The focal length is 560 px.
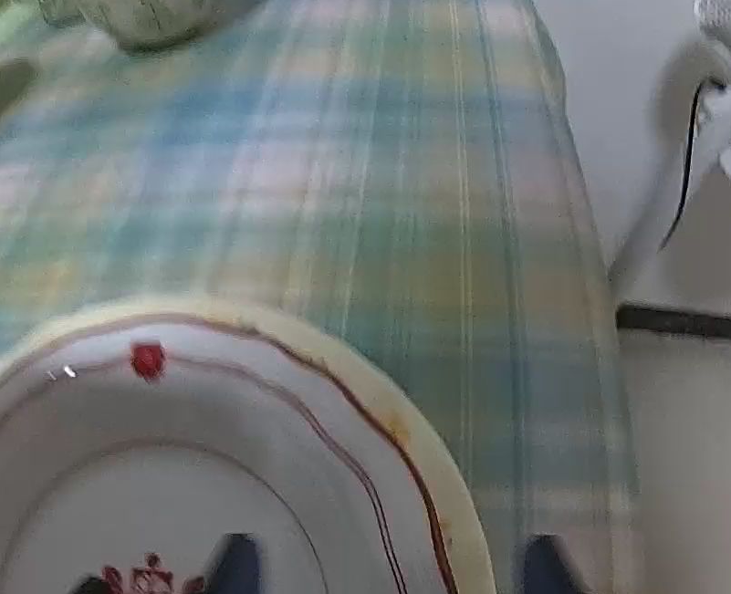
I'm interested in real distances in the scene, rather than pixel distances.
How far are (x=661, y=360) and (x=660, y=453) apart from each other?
0.201 metres

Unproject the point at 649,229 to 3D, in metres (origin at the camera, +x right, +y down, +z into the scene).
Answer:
(0.325, -0.090, 0.594)

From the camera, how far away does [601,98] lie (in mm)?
626

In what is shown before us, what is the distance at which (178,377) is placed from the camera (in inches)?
5.35

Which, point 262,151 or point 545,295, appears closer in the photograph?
point 545,295

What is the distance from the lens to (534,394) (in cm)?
20.1

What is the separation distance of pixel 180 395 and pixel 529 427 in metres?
0.123

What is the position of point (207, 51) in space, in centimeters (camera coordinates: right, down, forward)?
(-11.0, -17.6, 35.9)

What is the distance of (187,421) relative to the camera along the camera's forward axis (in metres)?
0.136

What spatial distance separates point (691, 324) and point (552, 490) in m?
1.020

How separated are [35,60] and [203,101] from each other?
0.717 ft

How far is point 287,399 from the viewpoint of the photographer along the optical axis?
5.01 inches

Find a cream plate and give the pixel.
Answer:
(467,565)

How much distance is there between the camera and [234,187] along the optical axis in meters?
0.272

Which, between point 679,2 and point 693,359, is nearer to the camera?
point 679,2

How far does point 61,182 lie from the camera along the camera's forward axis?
287 mm

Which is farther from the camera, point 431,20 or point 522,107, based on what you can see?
point 431,20

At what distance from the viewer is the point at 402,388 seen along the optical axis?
0.204m
